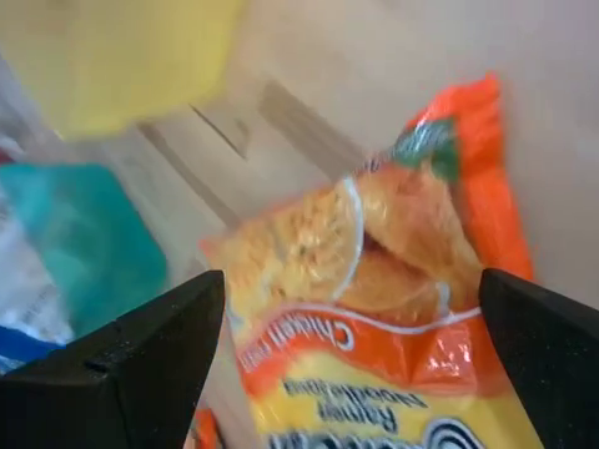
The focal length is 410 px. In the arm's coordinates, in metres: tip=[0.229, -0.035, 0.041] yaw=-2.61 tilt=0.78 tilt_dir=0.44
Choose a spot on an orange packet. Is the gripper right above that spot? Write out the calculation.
Orange packet: at (388, 299)
Where the gripper would land: (377, 284)
Offset right in the image ≈ 0.003 m
Offset up in the image ≈ -0.004 m
Image right, in the arm's axes = (cos(yaw), sin(yaw)) = (cos(-2.61), sin(-2.61)) = (-0.862, -0.507)
Image up, in the arm's axes = (-sin(yaw), cos(yaw)) = (0.507, -0.862)
Move = offset right × image right + offset up × image up = 0.003 × (-0.862, -0.507) + (-0.004) × (0.507, -0.862) = (-0.005, 0.002) m
Target = tip + move = (0.229, -0.035) + (-0.005, 0.002) = (0.224, -0.033) m
Distance to move = √((-0.005)² + 0.002²) = 0.005 m
Lined up (within 0.02 m)? 0.005 < 0.02, so yes
